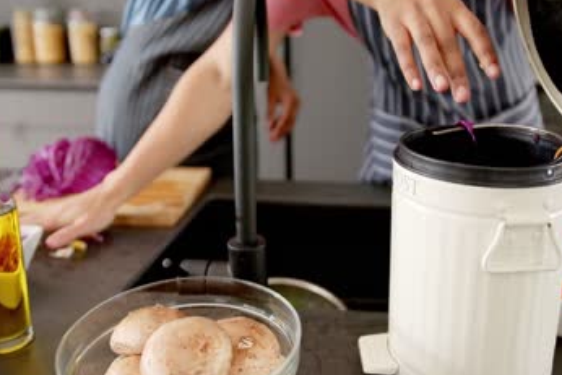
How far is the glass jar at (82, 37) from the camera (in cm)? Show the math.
Endpoints: (81, 9), (84, 65)
Real size ≈ 22.0 cm
Size in the image = sqrt((84 - 81)^2 + (65 - 9)^2) = 56 px
Focal length ≈ 620 px
Depth = focal length * real size / size in the image = 620 * 22.0 / 56 = 243.6 cm
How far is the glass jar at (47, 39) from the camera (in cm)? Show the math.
Endpoints: (46, 7), (51, 64)
Real size ≈ 22.6 cm
Size in the image = sqrt((51 - 46)^2 + (64 - 7)^2) = 57 px
Depth = focal length * real size / size in the image = 620 * 22.6 / 57 = 245.8 cm
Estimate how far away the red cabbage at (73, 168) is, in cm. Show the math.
Endpoints: (19, 181), (116, 157)
Real size ≈ 17.0 cm
Size in the image = sqrt((116 - 19)^2 + (181 - 157)^2) = 100 px
Depth = focal length * real size / size in the image = 620 * 17.0 / 100 = 105.4 cm
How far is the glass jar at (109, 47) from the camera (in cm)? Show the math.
Endpoints: (106, 26), (107, 63)
Real size ≈ 14.4 cm
Size in the image = sqrt((107 - 106)^2 + (63 - 26)^2) = 37 px
Depth = focal length * real size / size in the image = 620 * 14.4 / 37 = 241.3 cm
